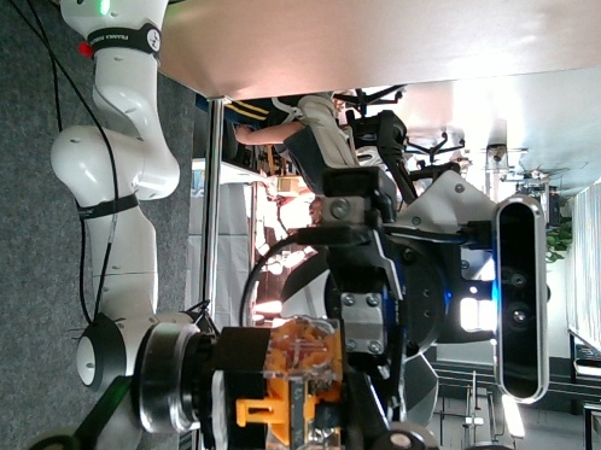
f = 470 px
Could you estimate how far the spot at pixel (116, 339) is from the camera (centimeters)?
60.3 cm.
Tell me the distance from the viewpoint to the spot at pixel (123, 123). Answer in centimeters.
79.7 cm.
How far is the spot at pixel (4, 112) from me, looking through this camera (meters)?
0.864 m.
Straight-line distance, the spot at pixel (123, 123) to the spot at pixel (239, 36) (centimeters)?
42.7 cm.
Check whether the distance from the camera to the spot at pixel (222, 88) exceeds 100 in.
No.
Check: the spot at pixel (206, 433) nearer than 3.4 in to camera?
No.
